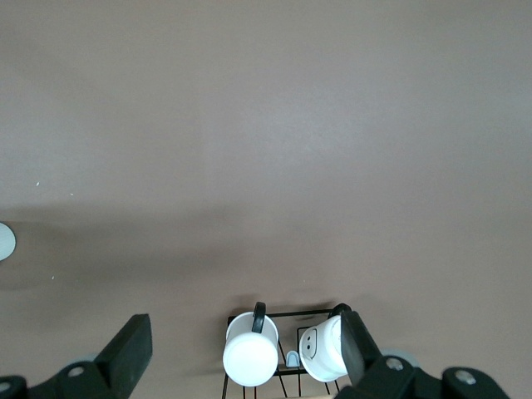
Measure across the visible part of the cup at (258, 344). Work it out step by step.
Physical span ≈ 8.3 cm
Endpoints: (225, 344), (277, 344)
Span in the image = 277 − 225 = 52 px
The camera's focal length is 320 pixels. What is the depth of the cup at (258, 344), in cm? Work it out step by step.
Depth = focal length × physical span ÷ span in the image = 320 × 8.3 ÷ 52 = 51.1 cm
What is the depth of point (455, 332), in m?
0.667
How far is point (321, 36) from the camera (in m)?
0.579
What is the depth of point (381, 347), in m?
0.666
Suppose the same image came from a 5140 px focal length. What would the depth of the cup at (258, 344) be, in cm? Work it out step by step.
Depth = focal length × physical span ÷ span in the image = 5140 × 8.3 ÷ 52 = 820.4 cm
